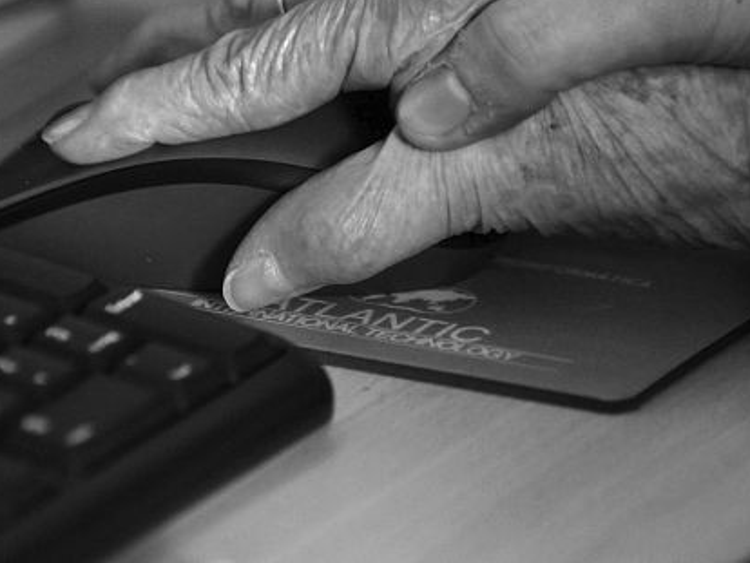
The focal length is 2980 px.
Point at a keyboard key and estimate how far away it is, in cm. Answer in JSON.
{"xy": [189, 330], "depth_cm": 54.7}
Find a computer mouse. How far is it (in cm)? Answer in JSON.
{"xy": [189, 203], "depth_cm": 61.4}
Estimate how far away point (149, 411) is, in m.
0.53
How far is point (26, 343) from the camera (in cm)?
53.9
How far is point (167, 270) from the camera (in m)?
0.61
